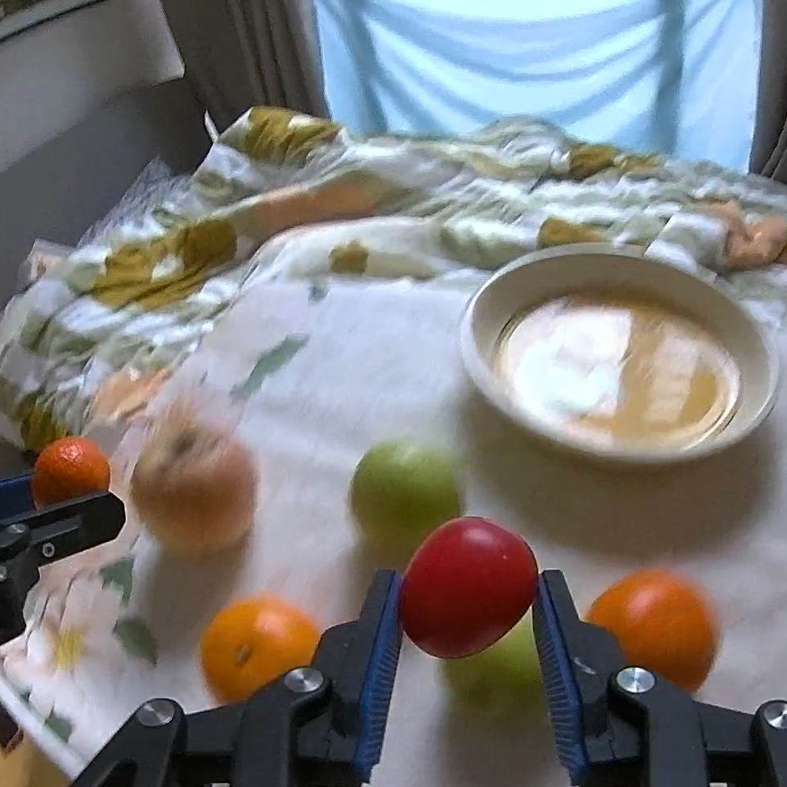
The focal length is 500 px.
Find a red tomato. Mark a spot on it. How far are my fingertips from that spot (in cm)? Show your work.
Where the fingertips would meet: pixel (468, 598), depth ≈ 12.9 cm
Red tomato: pixel (470, 581), depth ≈ 10.7 cm
Forward = object depth − fingertip depth = 10.7 − 12.9 = -2.2 cm
Right of the fingertips ≈ 0.0 cm
Down from the fingertips ≈ -1.0 cm
Straight-line distance = √(forward² + right² + down²) = √((-2.2)² + 0.0² + (-1.0)²) = 2.4 cm
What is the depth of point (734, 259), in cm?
68.9
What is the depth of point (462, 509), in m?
0.230
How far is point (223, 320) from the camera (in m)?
0.386
